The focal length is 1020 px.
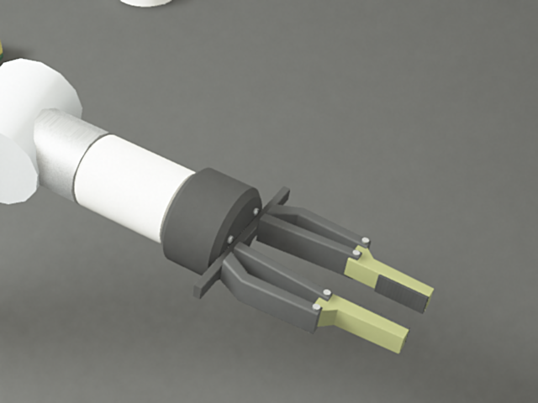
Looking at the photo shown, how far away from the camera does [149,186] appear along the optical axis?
26.33 inches

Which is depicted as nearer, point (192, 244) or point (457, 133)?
point (192, 244)

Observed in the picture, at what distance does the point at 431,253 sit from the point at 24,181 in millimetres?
411

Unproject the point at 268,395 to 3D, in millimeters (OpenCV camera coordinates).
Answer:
(0, 159, 832)

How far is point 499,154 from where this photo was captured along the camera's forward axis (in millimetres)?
1059

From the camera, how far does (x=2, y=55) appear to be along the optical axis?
1.158 meters

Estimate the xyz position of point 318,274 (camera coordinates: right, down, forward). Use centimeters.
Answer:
(4.5, 6.6, 93.1)

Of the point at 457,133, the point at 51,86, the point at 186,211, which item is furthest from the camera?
the point at 457,133

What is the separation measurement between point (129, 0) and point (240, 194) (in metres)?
0.646

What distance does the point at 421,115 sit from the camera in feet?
3.617

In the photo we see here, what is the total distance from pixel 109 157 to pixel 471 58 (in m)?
0.620

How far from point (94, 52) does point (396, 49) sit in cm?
35.0

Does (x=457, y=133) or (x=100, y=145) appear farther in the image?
(x=457, y=133)

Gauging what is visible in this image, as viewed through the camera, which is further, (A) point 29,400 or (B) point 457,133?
(B) point 457,133

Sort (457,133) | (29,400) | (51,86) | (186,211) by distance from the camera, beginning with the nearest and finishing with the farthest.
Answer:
(186,211) → (51,86) → (29,400) → (457,133)

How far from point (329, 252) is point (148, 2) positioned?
0.655m

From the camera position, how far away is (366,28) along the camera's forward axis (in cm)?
122.1

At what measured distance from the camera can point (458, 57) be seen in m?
1.182

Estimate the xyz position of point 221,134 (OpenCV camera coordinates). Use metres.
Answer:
(-0.050, -0.070, 1.071)

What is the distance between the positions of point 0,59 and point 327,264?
0.622 m

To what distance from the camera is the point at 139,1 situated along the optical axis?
1233 millimetres

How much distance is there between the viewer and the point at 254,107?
110.6cm

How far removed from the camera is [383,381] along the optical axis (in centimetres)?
84.5
